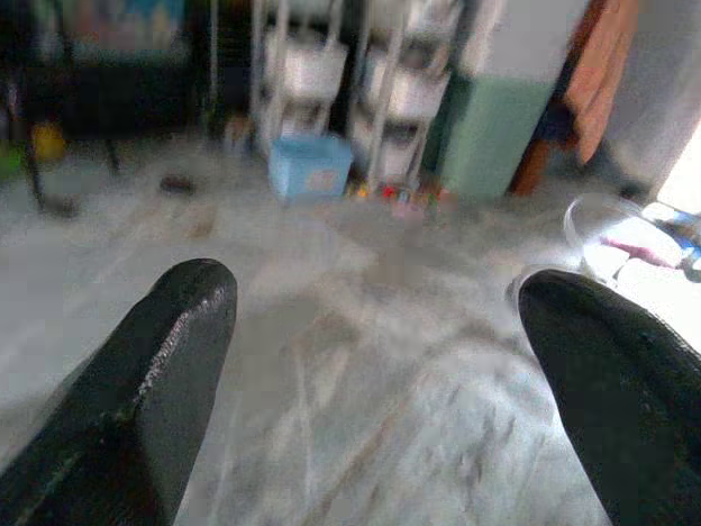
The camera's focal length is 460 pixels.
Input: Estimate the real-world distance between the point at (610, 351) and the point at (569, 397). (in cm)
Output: About 1.6 cm
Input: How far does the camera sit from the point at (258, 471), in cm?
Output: About 84.8 cm
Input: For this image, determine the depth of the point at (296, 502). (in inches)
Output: About 32.1 in
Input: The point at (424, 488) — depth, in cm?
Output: About 87.7 cm
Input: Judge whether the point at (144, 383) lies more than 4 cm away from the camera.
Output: Yes
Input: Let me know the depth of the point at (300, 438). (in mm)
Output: About 916 mm
